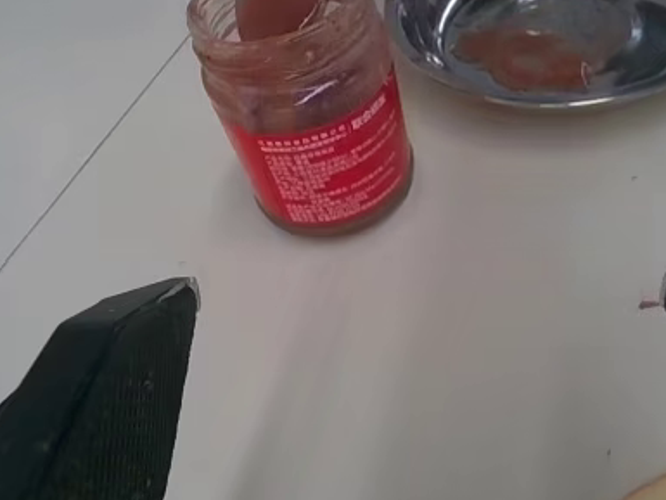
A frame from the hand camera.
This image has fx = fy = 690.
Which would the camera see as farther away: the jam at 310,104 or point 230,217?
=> Point 230,217
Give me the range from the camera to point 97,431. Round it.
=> 7 cm
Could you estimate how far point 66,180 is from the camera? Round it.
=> 29 cm
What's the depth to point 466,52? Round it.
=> 28 cm
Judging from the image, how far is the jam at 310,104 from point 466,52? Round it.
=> 12 cm
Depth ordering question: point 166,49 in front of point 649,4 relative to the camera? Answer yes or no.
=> No
